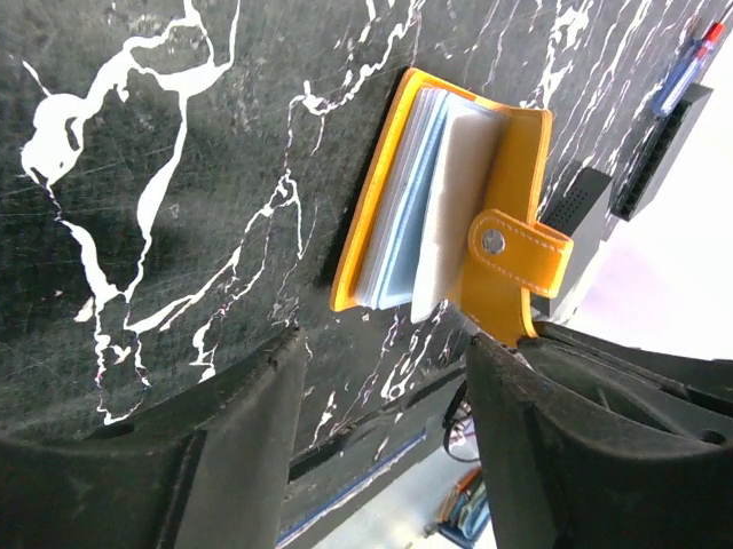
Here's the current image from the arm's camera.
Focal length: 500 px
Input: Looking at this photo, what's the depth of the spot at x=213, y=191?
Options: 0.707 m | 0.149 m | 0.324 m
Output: 0.149 m
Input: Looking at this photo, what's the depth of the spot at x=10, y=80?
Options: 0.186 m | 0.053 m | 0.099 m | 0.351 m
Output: 0.099 m
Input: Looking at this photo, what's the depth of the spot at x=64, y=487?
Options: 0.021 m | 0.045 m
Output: 0.045 m
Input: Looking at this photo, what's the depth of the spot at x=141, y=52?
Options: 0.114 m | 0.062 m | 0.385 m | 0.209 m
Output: 0.114 m
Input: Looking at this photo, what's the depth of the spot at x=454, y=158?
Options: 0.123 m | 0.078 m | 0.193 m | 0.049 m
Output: 0.193 m
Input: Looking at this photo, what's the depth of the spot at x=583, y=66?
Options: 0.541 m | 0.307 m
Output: 0.307 m
